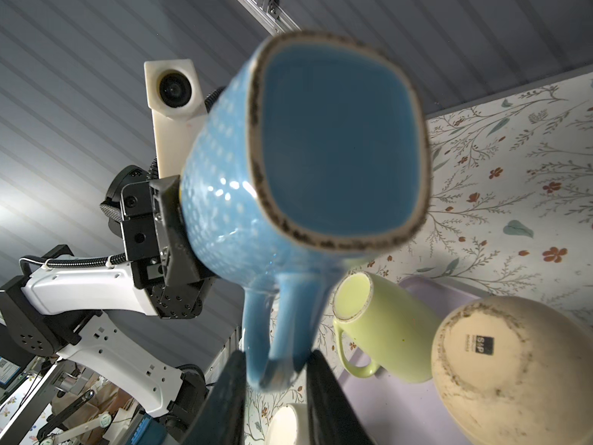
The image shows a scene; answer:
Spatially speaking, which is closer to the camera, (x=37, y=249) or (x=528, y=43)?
(x=528, y=43)

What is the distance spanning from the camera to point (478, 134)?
438 mm

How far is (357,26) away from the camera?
0.558 meters

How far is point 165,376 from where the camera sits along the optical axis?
1.460 feet

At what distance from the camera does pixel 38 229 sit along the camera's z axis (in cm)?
62.5

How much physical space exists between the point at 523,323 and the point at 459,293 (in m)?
0.137

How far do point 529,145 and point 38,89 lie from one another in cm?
98.6

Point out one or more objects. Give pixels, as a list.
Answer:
- handle [280,318]

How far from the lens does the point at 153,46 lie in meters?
0.623

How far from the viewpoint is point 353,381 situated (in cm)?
34.9

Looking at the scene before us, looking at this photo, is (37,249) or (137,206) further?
(37,249)

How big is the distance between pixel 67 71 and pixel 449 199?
880mm

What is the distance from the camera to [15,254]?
62.1cm

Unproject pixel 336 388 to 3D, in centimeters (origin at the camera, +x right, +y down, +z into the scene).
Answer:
(1.1, 4.4, 7.4)

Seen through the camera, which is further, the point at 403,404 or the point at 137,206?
the point at 403,404

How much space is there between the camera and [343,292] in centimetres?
29.7

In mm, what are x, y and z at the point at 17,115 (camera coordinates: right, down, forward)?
(-691, -248, 573)

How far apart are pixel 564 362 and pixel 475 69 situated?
1.645 feet
